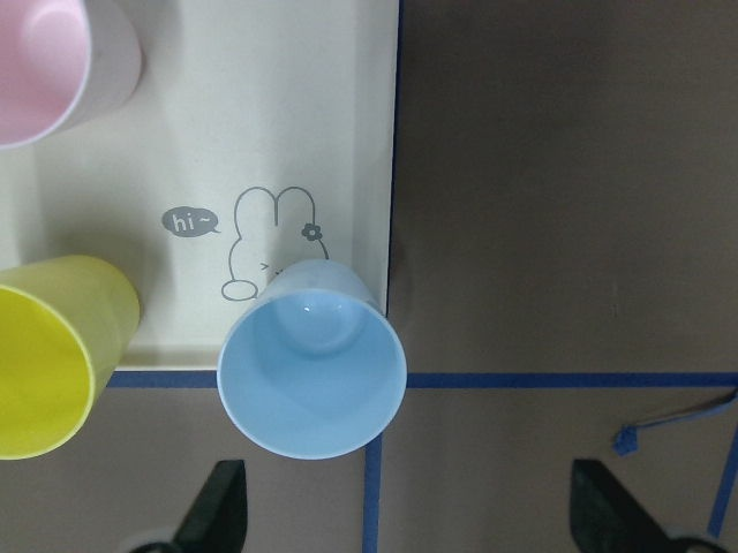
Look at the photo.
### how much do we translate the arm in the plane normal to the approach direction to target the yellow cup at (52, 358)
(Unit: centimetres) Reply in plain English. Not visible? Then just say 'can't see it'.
The alignment correction needed for the yellow cup at (52, 358) in the gripper frame is 17.0 cm to the left and 0.6 cm up.

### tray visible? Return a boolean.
true

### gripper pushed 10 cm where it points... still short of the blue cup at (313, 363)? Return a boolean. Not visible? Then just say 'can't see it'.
true

